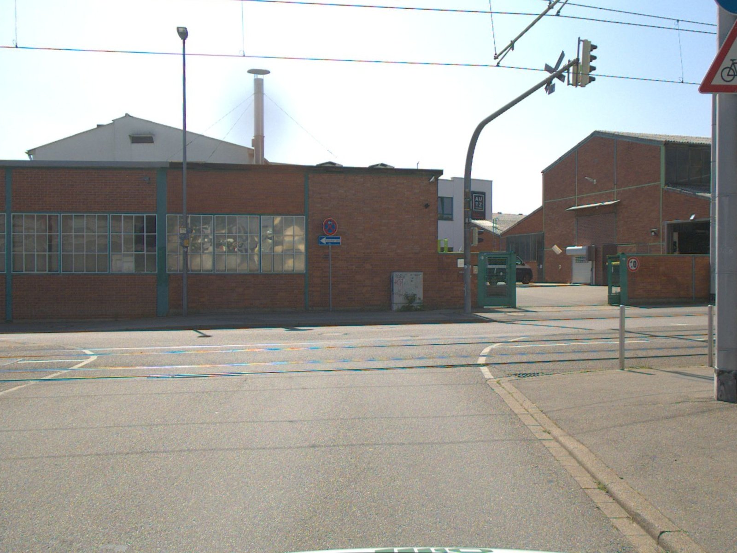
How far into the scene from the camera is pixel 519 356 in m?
12.2

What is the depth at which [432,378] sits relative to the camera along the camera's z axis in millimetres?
9875

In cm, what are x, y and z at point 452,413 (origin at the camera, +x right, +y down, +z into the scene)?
(85, 132, 749)

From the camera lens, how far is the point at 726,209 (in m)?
31.3

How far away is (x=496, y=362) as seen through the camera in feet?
37.5

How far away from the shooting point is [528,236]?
170 feet

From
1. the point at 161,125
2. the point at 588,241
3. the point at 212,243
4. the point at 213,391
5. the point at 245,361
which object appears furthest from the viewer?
the point at 588,241

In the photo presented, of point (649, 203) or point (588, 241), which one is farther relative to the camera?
point (588, 241)

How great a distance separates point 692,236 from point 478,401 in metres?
37.9

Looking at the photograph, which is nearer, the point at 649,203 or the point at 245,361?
the point at 245,361

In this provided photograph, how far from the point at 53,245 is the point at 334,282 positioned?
32.5 feet

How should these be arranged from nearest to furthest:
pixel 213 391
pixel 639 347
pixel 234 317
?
pixel 213 391
pixel 639 347
pixel 234 317

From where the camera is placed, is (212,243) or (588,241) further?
(588,241)

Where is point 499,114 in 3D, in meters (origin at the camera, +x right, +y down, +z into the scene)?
(4.26, -5.05, 24.09)

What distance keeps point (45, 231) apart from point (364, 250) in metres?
11.1

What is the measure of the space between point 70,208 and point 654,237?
28712 millimetres

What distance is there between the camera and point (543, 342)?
14171 mm

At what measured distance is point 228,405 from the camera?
26.0ft

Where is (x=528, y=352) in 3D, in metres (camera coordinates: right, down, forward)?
(2.74, 1.24, 12.68)

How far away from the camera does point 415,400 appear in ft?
26.8

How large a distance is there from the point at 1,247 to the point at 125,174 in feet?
15.8

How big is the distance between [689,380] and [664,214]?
32.2 meters

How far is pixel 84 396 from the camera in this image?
847 cm
